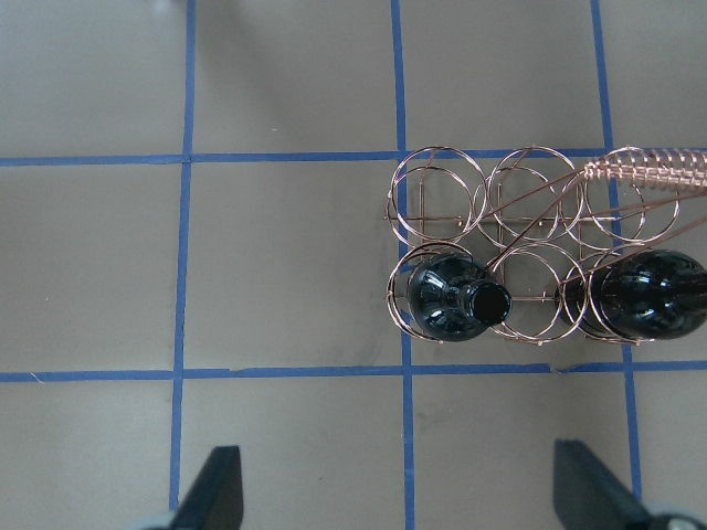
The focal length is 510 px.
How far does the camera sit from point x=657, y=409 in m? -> 0.546 m
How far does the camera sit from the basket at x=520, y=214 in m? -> 0.573 m
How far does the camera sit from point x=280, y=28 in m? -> 0.599 m
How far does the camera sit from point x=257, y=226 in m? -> 0.570 m
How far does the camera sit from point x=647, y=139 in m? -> 0.584 m
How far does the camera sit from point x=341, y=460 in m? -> 0.538 m
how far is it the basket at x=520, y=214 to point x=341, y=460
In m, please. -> 0.330 m
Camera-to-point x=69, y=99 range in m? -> 0.588 m
